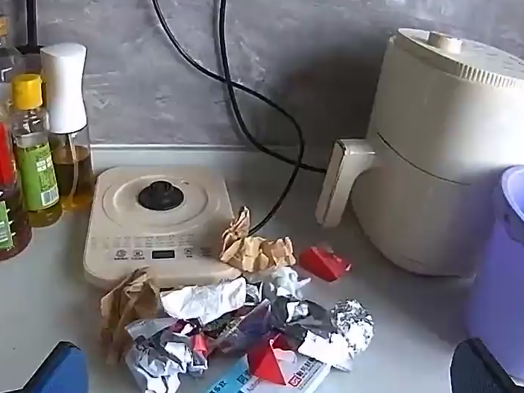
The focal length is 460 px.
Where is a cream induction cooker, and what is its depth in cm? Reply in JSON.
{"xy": [157, 218], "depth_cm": 52.0}
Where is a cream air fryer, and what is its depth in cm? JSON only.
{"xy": [460, 110], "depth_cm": 41.1}
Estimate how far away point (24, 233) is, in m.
0.480
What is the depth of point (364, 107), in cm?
64.3
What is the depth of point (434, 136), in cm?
43.8
